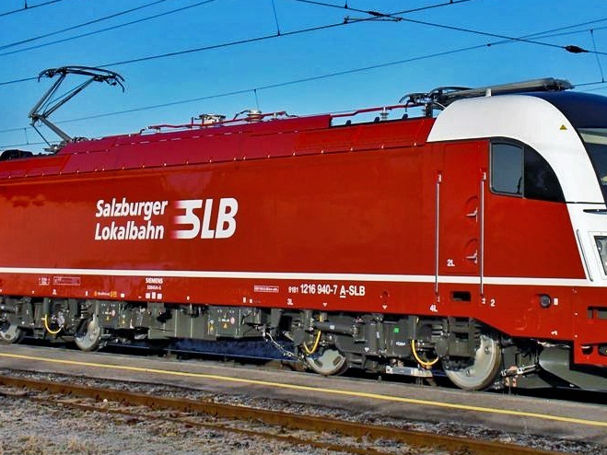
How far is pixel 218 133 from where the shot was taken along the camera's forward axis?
16.4 m

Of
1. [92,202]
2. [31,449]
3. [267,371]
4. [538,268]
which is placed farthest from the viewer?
[92,202]

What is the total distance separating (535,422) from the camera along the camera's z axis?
10453 mm

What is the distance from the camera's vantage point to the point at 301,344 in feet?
48.0

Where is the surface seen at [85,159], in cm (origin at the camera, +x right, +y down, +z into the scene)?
(-456, -142, 1888)

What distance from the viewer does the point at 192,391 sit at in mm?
13307

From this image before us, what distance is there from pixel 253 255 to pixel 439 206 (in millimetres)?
3845

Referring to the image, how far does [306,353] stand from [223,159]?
12.2ft

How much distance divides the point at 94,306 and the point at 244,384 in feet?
18.8

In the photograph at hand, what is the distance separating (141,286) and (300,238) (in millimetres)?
4156

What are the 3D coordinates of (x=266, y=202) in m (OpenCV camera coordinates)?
(-0.61, -0.42, 14.95)

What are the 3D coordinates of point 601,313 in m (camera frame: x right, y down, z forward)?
(3.67, 1.06, 10.82)

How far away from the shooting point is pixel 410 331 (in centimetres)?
1304

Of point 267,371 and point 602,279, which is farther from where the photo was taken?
point 267,371

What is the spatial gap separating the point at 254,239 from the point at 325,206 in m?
1.65

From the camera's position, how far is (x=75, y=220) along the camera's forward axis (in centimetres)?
1862

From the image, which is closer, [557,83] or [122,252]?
[557,83]

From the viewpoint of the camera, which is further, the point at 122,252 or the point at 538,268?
the point at 122,252

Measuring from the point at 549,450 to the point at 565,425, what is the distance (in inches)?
58.5

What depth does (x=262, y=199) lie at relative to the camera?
49.3 feet

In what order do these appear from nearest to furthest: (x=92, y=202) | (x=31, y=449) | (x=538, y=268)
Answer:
(x=31, y=449), (x=538, y=268), (x=92, y=202)

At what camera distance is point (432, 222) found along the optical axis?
495 inches

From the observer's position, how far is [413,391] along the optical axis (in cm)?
1270
